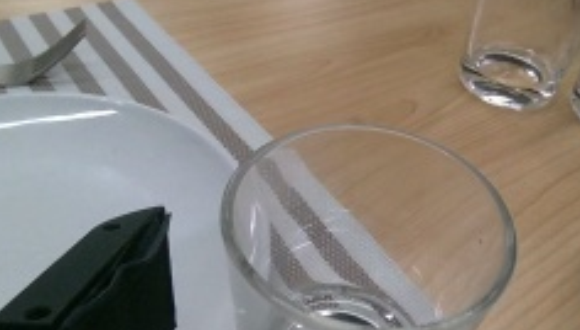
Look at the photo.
- What's the distance to the spot at (507, 269) from the camera position?
- 118 mm
- What's the depth of the spot at (215, 176) in this frame?
- 244 mm
- Of the spot at (310, 104) and the spot at (1, 3), which has the smaller depth?
- The spot at (310, 104)
